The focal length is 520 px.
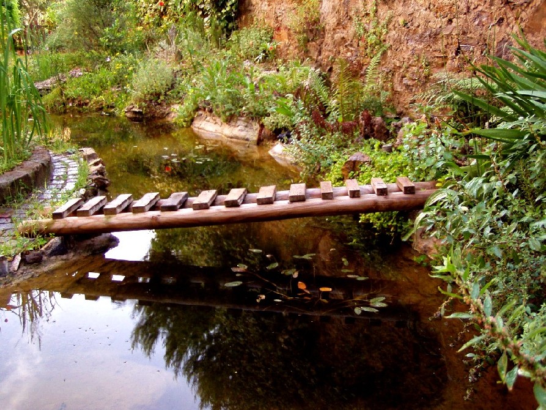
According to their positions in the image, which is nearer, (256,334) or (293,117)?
(256,334)

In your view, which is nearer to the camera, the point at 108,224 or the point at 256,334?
the point at 256,334

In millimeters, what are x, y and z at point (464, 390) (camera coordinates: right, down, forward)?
(1087, 1047, 2934)

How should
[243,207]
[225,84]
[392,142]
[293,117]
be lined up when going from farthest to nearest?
1. [225,84]
2. [293,117]
3. [392,142]
4. [243,207]

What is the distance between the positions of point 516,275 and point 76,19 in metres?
15.0

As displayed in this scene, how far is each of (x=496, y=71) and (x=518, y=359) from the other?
2511mm

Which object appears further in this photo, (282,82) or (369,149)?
(282,82)

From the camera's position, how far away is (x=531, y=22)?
5199mm

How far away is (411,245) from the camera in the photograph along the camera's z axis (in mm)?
4969

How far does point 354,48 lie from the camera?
868 centimetres

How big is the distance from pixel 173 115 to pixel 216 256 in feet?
24.5

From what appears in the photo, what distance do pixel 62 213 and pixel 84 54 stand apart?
12.0 m

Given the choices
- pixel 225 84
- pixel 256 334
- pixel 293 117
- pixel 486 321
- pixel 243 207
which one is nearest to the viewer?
pixel 486 321

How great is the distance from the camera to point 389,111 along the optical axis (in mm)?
7543

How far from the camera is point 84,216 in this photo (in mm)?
4797

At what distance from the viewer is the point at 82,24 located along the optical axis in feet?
49.2

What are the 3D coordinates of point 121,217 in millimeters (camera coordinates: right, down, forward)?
(-1375, 114, 4719)

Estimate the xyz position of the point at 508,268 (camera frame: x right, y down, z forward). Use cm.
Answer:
(139, 38, 306)

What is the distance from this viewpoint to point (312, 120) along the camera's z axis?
7.48 m

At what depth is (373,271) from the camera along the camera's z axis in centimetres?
451

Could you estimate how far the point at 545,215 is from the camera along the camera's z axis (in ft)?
9.36

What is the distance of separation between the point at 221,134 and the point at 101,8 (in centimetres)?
786

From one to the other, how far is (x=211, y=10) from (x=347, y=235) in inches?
369
